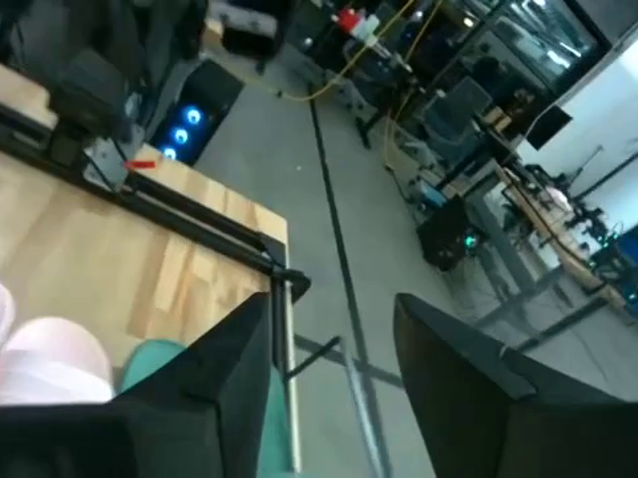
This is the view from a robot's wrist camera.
Q1. What distance is the surface at [463, 218] from the camera at?
A1. 3.51m

Q2. Along the viewing direction, how far away is the surface at [560, 239]?
A2. 3.19m

Q3. Is the surface at [637, 286] in excess of 2m from the lens? Yes or no?
A3. yes

Q4. Let me know the depth of the surface at [628, 217].
A4. 3.70m

Q5. Is the surface at [569, 359] less than 2m away from where the picture was taken? Yes or no?
A5. no

Q6. Kindly provide the distance between the surface at [628, 217] and the surface at [569, 359].
A6. 1.29m

